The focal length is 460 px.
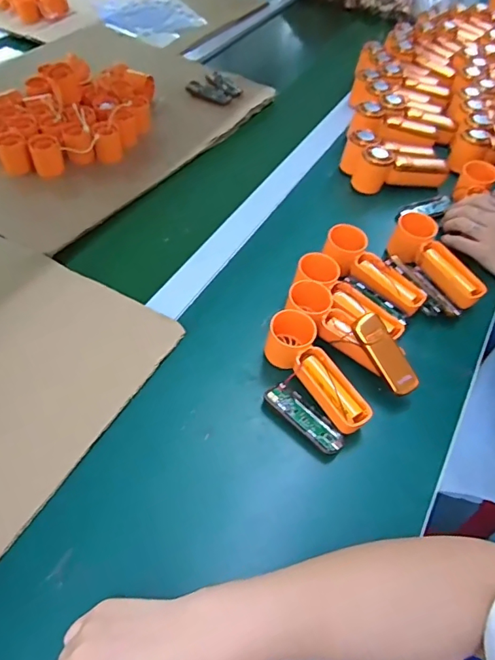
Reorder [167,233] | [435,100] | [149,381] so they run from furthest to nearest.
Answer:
1. [435,100]
2. [167,233]
3. [149,381]

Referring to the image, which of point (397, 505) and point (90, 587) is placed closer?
point (90, 587)

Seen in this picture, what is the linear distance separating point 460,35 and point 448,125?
13.93 inches

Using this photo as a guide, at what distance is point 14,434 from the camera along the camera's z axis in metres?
0.405

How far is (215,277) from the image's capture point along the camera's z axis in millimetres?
542

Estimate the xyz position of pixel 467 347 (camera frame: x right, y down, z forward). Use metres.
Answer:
(0.233, 0.021, 0.507)

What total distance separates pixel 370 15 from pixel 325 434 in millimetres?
1091

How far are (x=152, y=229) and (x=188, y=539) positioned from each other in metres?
0.389

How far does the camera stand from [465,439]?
708 mm

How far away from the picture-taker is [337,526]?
39.4 centimetres

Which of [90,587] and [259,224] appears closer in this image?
[90,587]

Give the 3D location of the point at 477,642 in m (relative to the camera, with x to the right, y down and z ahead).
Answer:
(0.144, 0.196, 0.284)

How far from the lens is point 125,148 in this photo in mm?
672

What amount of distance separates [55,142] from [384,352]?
52.0cm

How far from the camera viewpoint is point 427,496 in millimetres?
399

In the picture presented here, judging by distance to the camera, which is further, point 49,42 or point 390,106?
point 49,42

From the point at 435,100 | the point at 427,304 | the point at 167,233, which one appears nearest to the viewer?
the point at 427,304

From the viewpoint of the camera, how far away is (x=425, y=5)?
1023 millimetres

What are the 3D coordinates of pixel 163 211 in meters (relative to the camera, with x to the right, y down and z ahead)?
(-0.115, -0.159, 0.626)

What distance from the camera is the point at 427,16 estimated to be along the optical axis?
0.971 meters

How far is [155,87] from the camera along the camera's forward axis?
0.781m

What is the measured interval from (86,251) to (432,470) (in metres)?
0.447

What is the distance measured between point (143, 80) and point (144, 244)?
0.346 m
